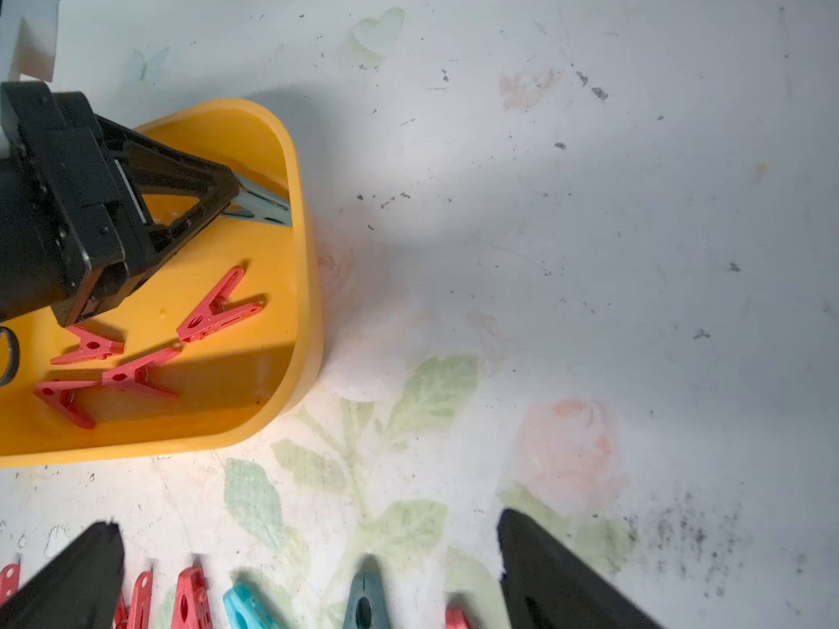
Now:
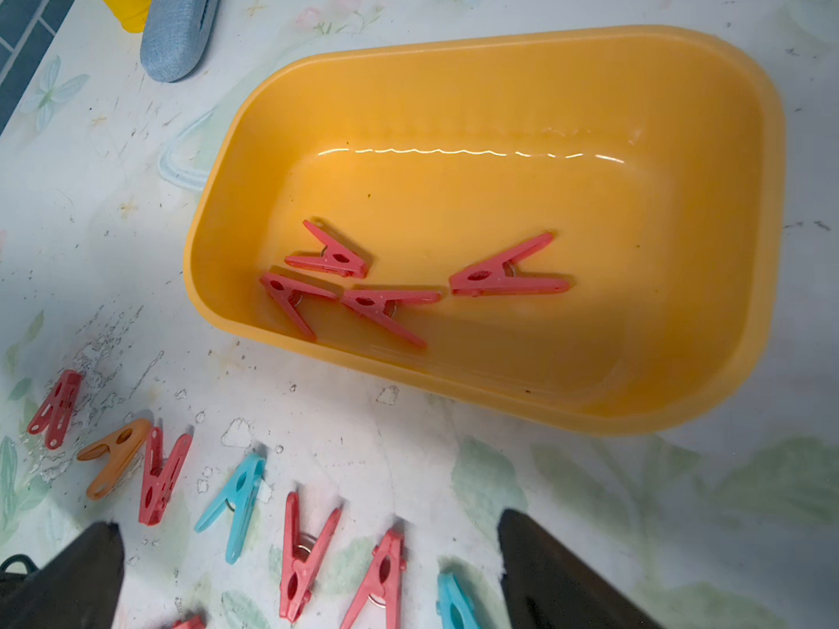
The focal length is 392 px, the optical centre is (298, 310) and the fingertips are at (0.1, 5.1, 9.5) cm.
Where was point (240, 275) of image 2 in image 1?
[15, 395]
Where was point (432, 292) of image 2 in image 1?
[168, 347]
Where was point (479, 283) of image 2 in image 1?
[198, 327]
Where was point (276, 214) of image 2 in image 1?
[38, 322]
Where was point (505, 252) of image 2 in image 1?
[211, 293]
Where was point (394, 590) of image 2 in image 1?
[195, 622]
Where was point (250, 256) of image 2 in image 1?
[21, 373]
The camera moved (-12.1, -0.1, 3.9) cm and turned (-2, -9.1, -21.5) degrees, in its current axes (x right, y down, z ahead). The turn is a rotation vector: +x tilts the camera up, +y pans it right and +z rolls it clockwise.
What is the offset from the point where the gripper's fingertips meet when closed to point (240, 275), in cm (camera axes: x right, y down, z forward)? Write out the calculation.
In image 1: (15, 395)
Lens distortion: small
Corrected for the turn = (15, 395) rotated by (2, 9.1, 21.5) degrees = (93, 286)
Disparity in x = 93 - 240 = -147 px
Pixels from centre = 93 - 298 = -205 px
Depth = (focal length * move right - pixels from centre * move ahead) / disparity = (392 * (-12.1) - (-205) * 3.9) / (-147) = (-4743.2 - (-799.5)) / (-147) = -3943.7 / (-147) = 26.8 cm
Right of the camera ~ -4.0 cm
Down from the camera ~ -2.2 cm
Offset = (right, down, depth) - fingertips = (-4.0, -2.2, 26.8) - (0.1, 5.1, 9.5) = (-4.1, -7.3, 17.3) cm
Is that point where the fingertips would close? no
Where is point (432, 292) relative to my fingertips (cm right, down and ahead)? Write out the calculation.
In image 1: (168, 347)
Lens distortion: small
Corrected for the turn = (168, 347) rotated by (2, 9.1, 21.5) degrees = (231, 295)
Disparity in x = 231 - 432 = -201 px
Pixels from centre = 231 - 298 = -67 px
Depth = (focal length * move right - pixels from centre * move ahead) / disparity = (392 * (-12.1) - (-67) * 3.9) / (-201) = (-4743.2 - (-261.3)) / (-201) = -4481.9 / (-201) = 22.3 cm
Right of the camera = (x - centre x) * depth / focal length = (432 - 298) * 22.3 / 392 = 7.6 cm
Down from the camera = (y - centre y) * depth / focal length = (292 - 310) * 22.3 / 392 = -1.0 cm
Offset = (right, down, depth) - fingertips = (7.6, -1.0, 22.3) - (0.1, 5.1, 9.5) = (7.5, -6.1, 12.8) cm
Is that point where the fingertips would close? no
